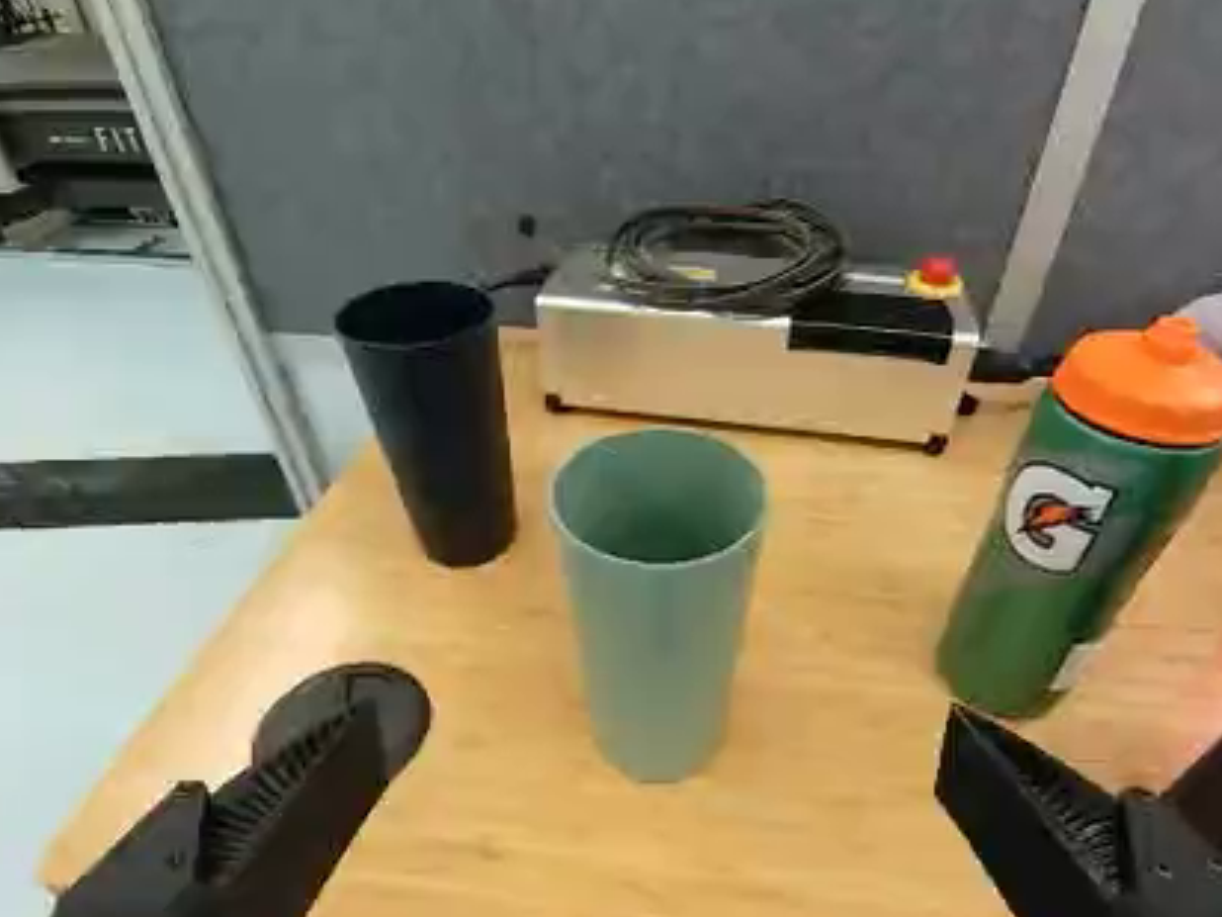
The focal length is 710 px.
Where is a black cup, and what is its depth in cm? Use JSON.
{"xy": [410, 396], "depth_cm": 38.7}
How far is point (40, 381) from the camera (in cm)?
203.5
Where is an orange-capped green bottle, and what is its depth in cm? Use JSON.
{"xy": [1134, 413], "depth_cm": 27.4}
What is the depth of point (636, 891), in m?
0.329
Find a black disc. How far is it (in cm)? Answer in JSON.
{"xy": [404, 707], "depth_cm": 40.0}
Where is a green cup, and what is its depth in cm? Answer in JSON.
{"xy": [654, 508], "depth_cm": 33.9}
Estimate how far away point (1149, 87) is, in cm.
57.7
